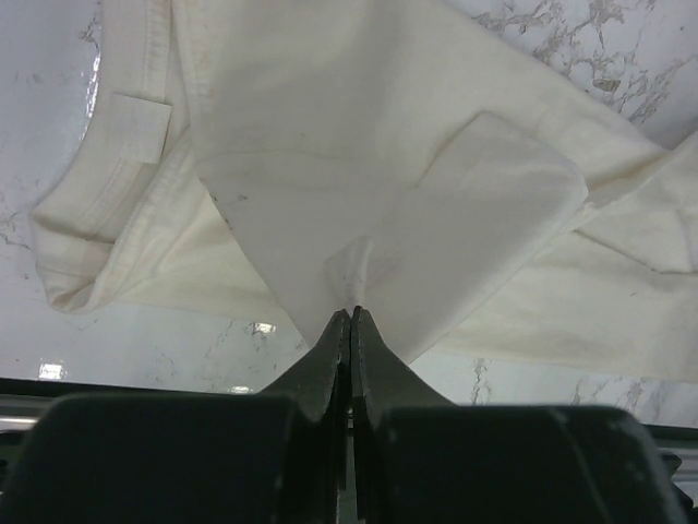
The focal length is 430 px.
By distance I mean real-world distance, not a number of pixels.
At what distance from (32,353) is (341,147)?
217mm

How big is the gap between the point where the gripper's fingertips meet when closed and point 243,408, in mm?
116

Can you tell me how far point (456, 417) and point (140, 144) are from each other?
235mm

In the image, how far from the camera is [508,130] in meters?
0.286

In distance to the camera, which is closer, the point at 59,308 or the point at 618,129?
the point at 59,308

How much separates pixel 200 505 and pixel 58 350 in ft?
0.913

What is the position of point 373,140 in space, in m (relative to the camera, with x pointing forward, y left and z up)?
(0.260, -0.011, 0.075)

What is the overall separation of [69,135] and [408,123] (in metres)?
0.185

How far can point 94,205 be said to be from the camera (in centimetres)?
22.6

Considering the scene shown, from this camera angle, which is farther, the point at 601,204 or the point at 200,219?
the point at 601,204

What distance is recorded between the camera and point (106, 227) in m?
0.232

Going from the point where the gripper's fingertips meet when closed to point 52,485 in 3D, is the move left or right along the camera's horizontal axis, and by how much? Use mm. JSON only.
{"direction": "left", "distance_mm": 20}

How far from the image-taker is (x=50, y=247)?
22.6 cm

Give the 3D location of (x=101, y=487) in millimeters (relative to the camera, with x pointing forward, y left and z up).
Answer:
(30, 18, -16)

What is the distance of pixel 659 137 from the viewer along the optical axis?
1.138 ft

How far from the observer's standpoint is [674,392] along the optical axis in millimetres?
543

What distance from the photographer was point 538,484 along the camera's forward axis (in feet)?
0.097

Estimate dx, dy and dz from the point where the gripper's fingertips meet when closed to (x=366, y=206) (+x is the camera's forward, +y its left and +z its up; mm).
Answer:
(114, -9, 54)

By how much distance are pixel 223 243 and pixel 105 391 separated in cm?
12.5

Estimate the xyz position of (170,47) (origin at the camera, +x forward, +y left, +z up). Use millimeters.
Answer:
(209, 91, 107)

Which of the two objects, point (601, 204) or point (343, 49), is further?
point (601, 204)

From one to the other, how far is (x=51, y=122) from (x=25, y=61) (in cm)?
2.7

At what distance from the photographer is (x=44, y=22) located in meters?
0.189

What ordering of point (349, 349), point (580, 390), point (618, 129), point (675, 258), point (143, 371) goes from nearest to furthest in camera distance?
point (349, 349) → point (143, 371) → point (618, 129) → point (675, 258) → point (580, 390)

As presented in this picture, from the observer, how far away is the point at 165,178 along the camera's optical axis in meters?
0.224

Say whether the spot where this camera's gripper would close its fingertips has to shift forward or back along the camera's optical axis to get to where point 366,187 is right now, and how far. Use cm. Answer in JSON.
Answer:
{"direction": "forward", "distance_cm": 11.6}

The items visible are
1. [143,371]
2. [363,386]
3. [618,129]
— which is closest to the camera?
[363,386]
